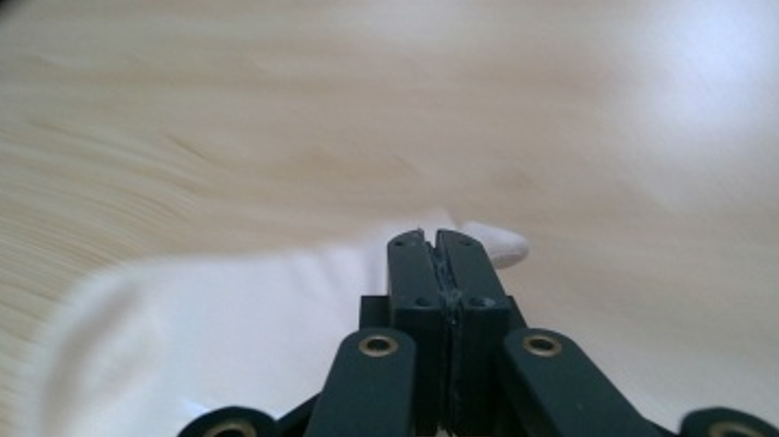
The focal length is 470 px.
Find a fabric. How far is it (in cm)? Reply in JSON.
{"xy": [181, 338], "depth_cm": 17.5}
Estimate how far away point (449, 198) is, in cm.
18.0
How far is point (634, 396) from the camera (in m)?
0.129
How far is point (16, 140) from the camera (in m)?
0.280
